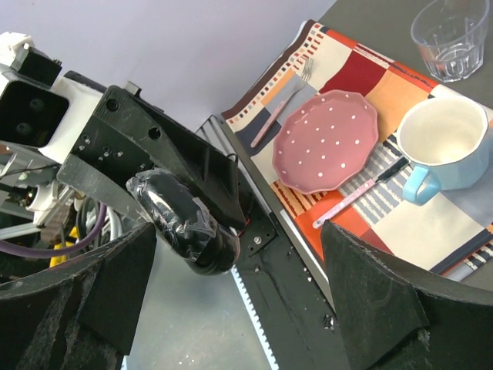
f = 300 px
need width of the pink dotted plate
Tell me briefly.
Measured across, the pink dotted plate comes to 19 cm.
